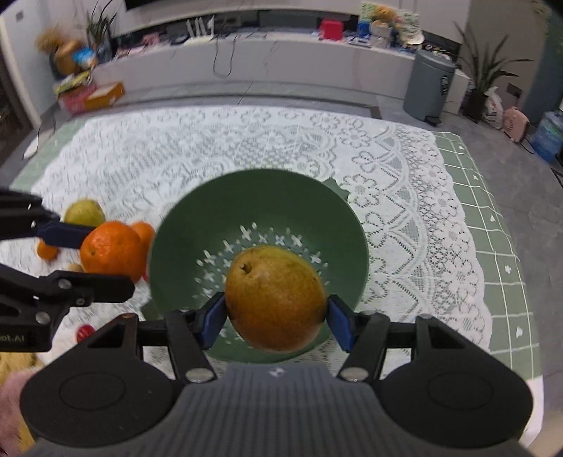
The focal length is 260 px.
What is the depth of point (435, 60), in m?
0.976
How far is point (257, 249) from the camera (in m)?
0.137
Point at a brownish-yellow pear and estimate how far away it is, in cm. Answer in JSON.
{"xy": [275, 298], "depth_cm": 12.0}
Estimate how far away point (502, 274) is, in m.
0.281
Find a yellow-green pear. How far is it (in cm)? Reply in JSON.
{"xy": [85, 213], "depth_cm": 29.6}
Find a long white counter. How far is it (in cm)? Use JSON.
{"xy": [246, 56], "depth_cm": 139.0}
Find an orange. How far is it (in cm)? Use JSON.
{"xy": [111, 251], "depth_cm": 13.3}
